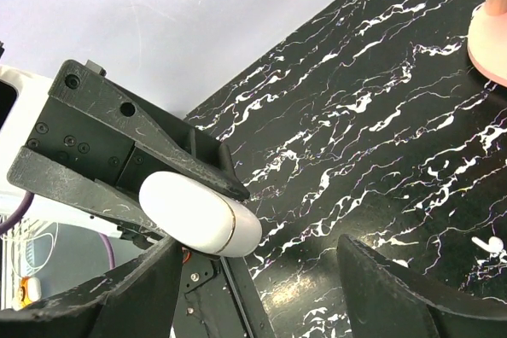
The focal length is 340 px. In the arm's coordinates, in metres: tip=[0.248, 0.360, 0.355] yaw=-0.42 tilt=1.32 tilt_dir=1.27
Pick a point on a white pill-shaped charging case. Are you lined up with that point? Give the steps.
White pill-shaped charging case: at (212, 224)
Where the gripper would land if it went straight down: (259, 239)
Gap right in the picture ≈ -0.006 m
Gap up in the picture ≈ -0.001 m
Picture right, in the arm's axes = (cos(yaw), sin(yaw)) = (cos(-0.42), sin(-0.42)) = (0.913, -0.408)
Picture up, in the arm's axes = (-sin(yaw), cos(yaw)) = (0.408, 0.913)
Move = gap right · picture right + gap up · picture up = -0.006 · (0.913, -0.408) + (-0.001) · (0.408, 0.913) = (-0.006, 0.002) m
Goal = tip + move = (0.248, 0.360) + (-0.006, 0.002) = (0.242, 0.362) m
Length of the move = √((-0.006)² + 0.002²) = 0.006 m
Lined up (within 0.02 m)? 0.006 < 0.02, so yes
